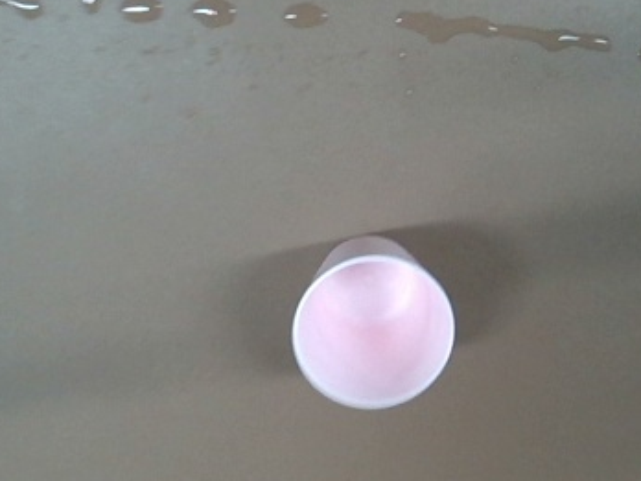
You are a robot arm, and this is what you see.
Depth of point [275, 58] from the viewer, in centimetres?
38.7 centimetres or so.
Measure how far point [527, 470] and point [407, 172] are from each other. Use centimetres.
Roughly 21.1 centimetres in a straight line.
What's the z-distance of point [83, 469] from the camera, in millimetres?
Maybe 453 millimetres.
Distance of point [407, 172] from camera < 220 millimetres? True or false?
False
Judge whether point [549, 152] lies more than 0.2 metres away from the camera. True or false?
True
